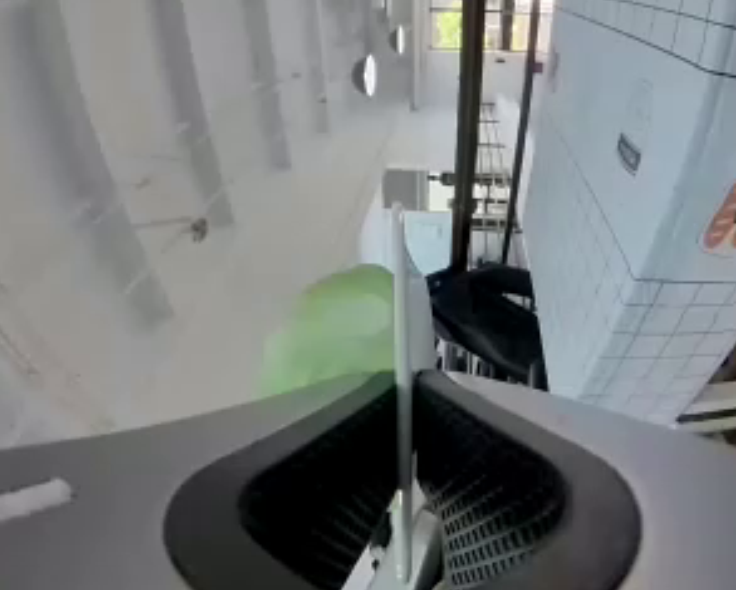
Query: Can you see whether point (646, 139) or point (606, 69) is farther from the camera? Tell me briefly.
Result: Of point (646, 139) and point (606, 69), the more distant from the viewpoint is point (606, 69).
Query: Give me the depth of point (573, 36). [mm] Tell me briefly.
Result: Relative to the camera, point (573, 36) sits at a depth of 652mm.
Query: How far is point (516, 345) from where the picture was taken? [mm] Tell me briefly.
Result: Seen from the camera, point (516, 345) lies at a depth of 1443mm.
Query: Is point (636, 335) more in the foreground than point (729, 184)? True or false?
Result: False
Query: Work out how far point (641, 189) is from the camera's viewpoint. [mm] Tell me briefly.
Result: Point (641, 189) lies at roughly 440mm from the camera.
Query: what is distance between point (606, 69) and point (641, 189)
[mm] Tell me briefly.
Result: Taking depth into account, point (606, 69) and point (641, 189) are 262mm apart.
